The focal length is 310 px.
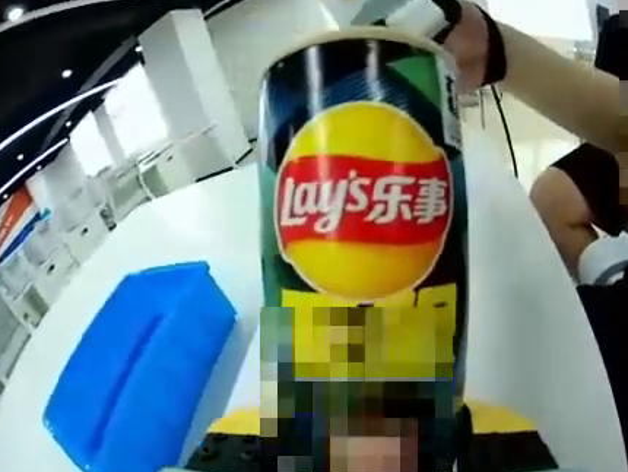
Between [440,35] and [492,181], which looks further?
[492,181]

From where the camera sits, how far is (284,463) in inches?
2.77

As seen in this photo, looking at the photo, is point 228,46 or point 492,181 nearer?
point 492,181

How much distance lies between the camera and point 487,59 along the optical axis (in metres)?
0.190

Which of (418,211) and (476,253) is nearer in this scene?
(418,211)

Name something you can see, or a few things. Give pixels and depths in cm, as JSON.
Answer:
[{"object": "table", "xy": [538, 342], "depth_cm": 16.9}, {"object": "chip container", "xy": [362, 269], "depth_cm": 7.8}]

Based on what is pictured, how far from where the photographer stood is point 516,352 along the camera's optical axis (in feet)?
0.565

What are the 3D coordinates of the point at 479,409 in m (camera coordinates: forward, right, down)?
(0.080, 0.054, 0.059)

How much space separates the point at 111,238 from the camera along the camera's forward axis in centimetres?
88.8

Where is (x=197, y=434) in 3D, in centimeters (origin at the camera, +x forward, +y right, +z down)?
(21.4, -11.1, 16.7)

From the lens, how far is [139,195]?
251.1 centimetres

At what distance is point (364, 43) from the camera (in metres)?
0.076

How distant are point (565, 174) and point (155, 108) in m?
5.162

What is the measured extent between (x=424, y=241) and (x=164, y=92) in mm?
4817

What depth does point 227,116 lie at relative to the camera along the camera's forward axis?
4.158m

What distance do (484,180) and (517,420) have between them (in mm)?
375

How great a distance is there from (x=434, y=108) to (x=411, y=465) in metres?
0.105

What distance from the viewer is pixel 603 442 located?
8.8cm
